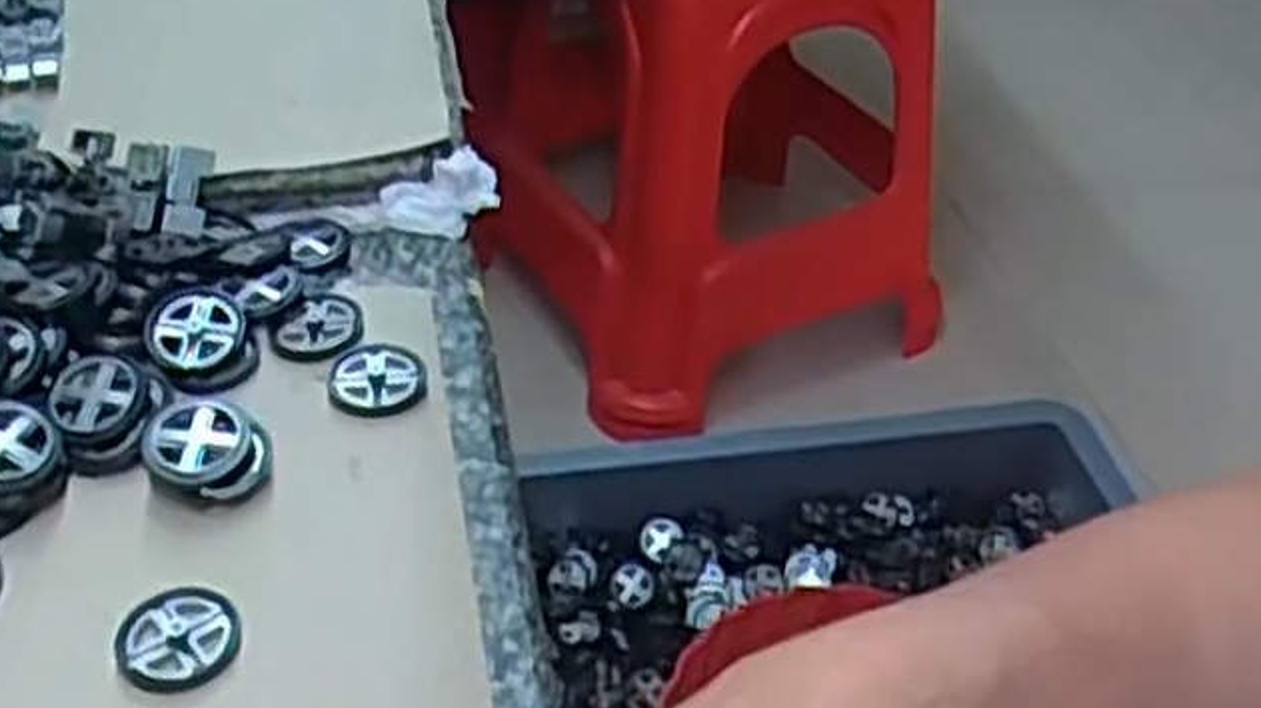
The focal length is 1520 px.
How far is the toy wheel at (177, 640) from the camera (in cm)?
35.6
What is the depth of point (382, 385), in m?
0.430
